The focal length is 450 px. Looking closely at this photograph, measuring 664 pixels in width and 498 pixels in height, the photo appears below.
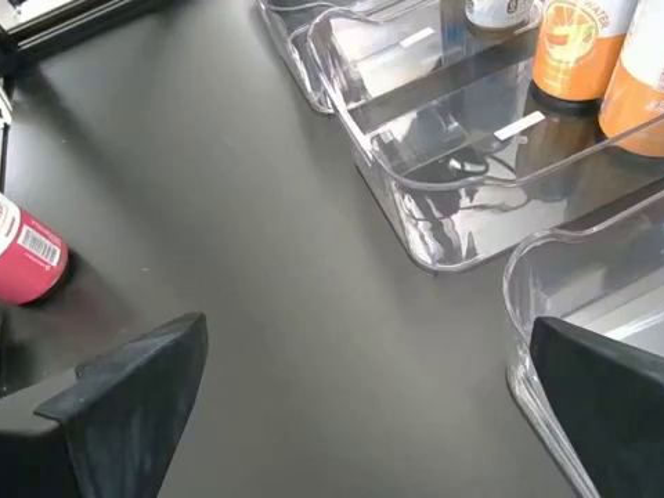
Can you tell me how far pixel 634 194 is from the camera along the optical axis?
0.298 metres

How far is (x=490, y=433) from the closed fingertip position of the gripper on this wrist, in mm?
176

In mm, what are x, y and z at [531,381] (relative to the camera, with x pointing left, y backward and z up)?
(-112, -252, -74)

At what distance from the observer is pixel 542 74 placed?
33.3 cm

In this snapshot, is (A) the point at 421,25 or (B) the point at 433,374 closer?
(B) the point at 433,374

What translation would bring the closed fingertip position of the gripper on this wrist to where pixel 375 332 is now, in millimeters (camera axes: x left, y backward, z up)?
(-18, -179, -34)

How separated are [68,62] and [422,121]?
457 millimetres

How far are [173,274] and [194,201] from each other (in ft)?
0.231

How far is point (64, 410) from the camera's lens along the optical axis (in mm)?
61

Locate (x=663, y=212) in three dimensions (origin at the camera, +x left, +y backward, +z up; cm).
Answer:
(-21.2, -28.8, 2.4)

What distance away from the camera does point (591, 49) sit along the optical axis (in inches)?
11.54

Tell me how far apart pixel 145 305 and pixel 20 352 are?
0.346ft

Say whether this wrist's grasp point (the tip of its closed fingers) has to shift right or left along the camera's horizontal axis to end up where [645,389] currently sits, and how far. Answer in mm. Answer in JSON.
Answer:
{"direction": "right", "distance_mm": 42}

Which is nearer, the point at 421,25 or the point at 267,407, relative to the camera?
the point at 267,407

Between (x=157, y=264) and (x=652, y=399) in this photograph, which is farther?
(x=157, y=264)

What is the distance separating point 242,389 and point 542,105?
305 mm

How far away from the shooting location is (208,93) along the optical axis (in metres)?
0.458

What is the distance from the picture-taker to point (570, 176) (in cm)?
30.9

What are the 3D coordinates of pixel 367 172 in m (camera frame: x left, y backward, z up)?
(-0.027, -0.354, 0.060)

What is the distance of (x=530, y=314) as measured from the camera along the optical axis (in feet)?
0.896

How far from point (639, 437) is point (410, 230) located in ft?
0.816

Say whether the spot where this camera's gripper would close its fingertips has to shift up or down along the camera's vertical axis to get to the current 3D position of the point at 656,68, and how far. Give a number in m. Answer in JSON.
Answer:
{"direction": "up", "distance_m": 0.120}

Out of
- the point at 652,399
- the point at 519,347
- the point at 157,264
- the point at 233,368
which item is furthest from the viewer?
the point at 157,264

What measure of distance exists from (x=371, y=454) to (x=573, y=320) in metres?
0.142

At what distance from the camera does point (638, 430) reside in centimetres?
7.6

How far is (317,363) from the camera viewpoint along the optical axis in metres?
0.287

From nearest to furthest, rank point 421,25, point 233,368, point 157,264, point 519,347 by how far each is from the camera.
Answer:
point 519,347
point 233,368
point 157,264
point 421,25
